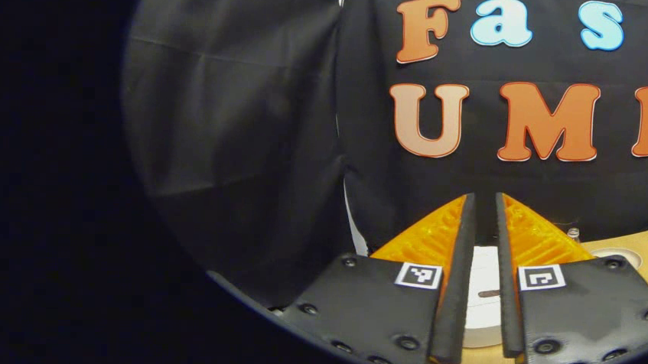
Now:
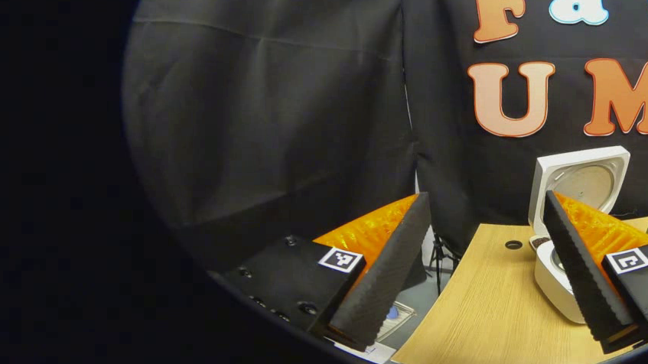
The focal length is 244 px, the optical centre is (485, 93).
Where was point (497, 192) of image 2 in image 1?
[418, 206]
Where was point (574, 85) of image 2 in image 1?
[489, 108]
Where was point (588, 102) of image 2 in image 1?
[503, 126]
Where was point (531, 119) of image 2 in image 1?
[445, 141]
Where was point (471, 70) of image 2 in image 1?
[392, 90]
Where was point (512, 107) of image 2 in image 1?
[428, 128]
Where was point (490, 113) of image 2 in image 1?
[408, 132]
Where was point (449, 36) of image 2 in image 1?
[378, 54]
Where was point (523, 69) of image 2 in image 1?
[439, 91]
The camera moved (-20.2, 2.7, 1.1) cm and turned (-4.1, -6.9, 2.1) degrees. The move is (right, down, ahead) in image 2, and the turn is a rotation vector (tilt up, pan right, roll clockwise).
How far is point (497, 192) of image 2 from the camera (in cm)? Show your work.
Same point in image 1: (418, 206)
Lens distortion: too large to triangulate
Depth: about 94.9 cm
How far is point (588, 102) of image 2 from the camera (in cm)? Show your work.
Same point in image 1: (503, 126)
Lens distortion: too large to triangulate
Depth: about 80.9 cm
